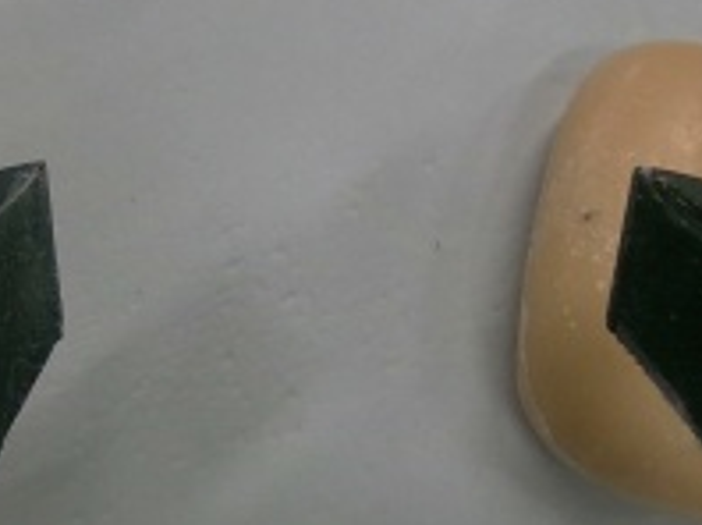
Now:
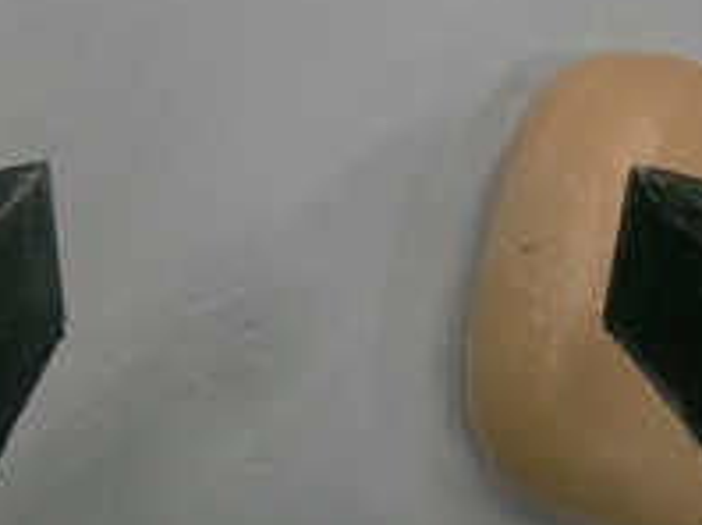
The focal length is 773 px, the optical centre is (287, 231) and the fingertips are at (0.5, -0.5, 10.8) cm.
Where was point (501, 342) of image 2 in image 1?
[559, 310]
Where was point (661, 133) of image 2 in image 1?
out of view
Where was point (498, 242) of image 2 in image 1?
[553, 214]
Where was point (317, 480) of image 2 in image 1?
[359, 452]
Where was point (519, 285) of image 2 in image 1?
[578, 253]
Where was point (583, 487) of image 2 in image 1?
[643, 459]
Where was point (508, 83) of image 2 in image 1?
[552, 71]
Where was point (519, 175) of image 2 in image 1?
[574, 150]
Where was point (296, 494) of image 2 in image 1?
[337, 466]
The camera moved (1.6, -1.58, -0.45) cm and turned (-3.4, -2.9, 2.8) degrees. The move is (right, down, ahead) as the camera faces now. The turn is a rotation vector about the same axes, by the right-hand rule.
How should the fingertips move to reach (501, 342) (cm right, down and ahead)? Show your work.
In image 1: (559, 310)
Lens distortion: small
Without the rotation = (559, 310) rotated by (3.4, 2.9, -2.8) degrees = (605, 250)
Disparity in x = 605 - 501 = 104 px
Pixels from centre = 605 - 287 = 318 px
Depth = (focal length * move right - pixels from centre * move ahead) / disparity = (773 * 1.6 - 318 * (-0.45)) / 104 = (1236.8 - (-143.1)) / 104 = 1379.9 / 104 = 13.3 cm
Right of the camera = (x - centre x) * depth / focal length = (501 - 287) * 13.3 / 773 = 3.7 cm
Down from the camera = (y - centre y) * depth / focal length = (342 - 231) * 13.3 / 773 = 1.9 cm
From the fingertips = (right, down, depth) - fingertips = (3.7, 1.9, 13.3) - (0.5, -0.5, 10.8) = (3.2, 2.4, 2.5) cm
Would the fingertips close on that exact spot? no
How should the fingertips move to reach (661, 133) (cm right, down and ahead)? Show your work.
In image 1: out of view, so can't triangulate
Depth: about 14.2 cm
Right of the camera = (x - centre x) * depth / focal length = (661 - 287) * 14.2 / 773 = 6.9 cm
Down from the camera = (y - centre y) * depth / focal length = (133 - 231) * 14.2 / 773 = -1.8 cm
From the fingertips = (right, down, depth) - fingertips = (6.9, -1.8, 14.2) - (0.5, -0.5, 10.8) = (6.4, -1.3, 3.4) cm
Would the fingertips close on that exact spot? no
